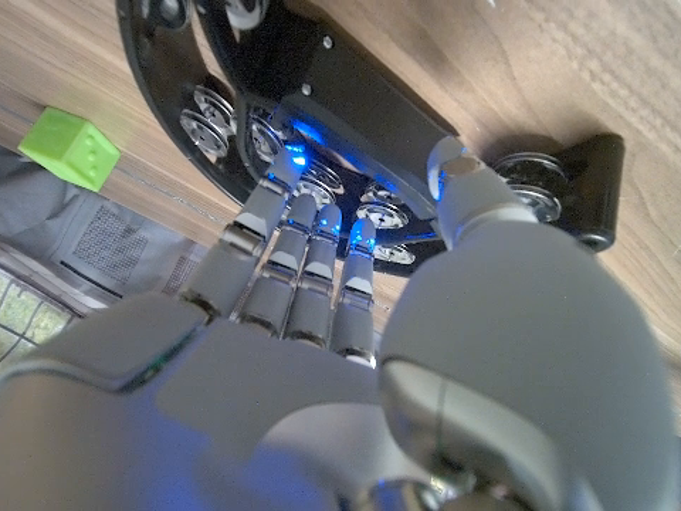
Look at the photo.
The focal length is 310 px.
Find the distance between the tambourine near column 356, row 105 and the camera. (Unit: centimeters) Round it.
Roughly 14 cm
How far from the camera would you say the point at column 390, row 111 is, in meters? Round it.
Roughly 0.15 m
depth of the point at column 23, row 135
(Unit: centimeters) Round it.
Roughly 47 cm
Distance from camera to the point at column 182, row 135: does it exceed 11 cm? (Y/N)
Y
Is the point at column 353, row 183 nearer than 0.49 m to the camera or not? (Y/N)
Y
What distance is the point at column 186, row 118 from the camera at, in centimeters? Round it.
Roughly 19 cm
